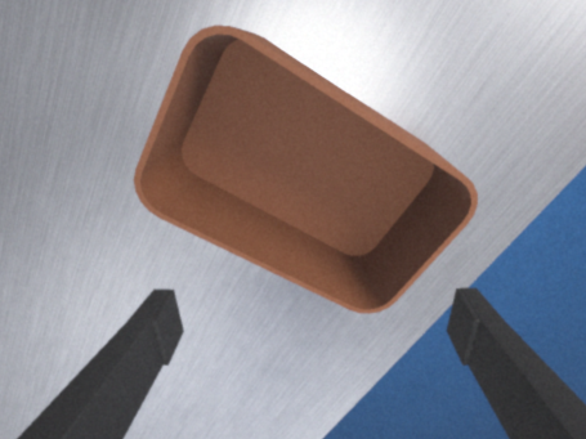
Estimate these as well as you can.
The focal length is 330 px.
<question>How far away along the pointing direction is the bin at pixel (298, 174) from the gripper fingertips in centimeters? Roughly is fine. Don't use digits.</question>
<answer>Sixteen centimetres</answer>
<question>alignment move for point (18, 52) in centimeters? Roughly is fine. Don't use digits.</question>
<answer>Left by twenty-one centimetres; up by nine centimetres</answer>
<question>The bin — left of the gripper or not? Answer yes or no.</question>
<answer>Yes</answer>
<question>How far left/right, up/down and in/out from the fingertips is point (58, 121) in centimeters? Roughly is fine. Don't use digits.</question>
<answer>Left by twenty centimetres; up by four centimetres; forward by seventeen centimetres</answer>
<question>Figure out the distance from the fingertips to point (300, 34). (Unit: centimeters) Roughly is fine. Don't use digits.</question>
<answer>Nineteen centimetres</answer>
<question>how far forward along the gripper's pointing direction is point (18, 52) relative to the finger tips
(Unit: centimeters) Roughly is fine. Don't use digits.</question>
<answer>Seventeen centimetres</answer>
